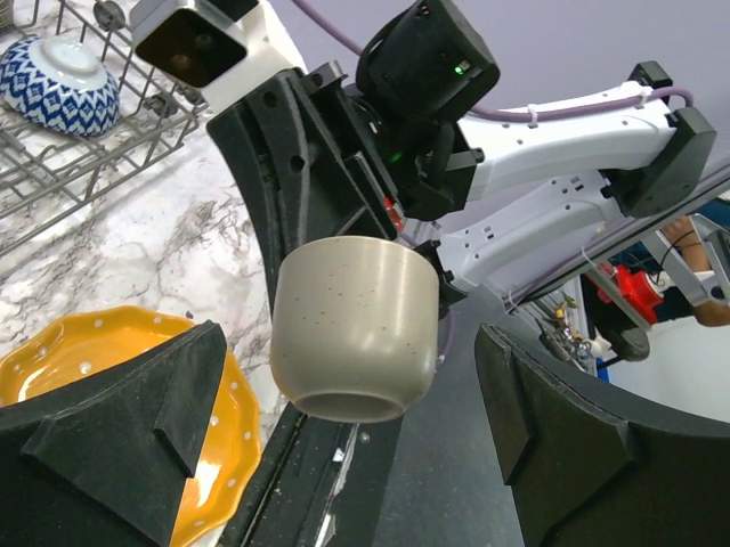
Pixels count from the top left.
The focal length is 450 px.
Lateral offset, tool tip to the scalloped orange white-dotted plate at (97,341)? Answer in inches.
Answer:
left by 8.3 in
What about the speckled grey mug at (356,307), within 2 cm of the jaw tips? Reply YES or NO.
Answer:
YES
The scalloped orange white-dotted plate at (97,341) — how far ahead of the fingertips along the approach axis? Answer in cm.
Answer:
approximately 10.9 cm
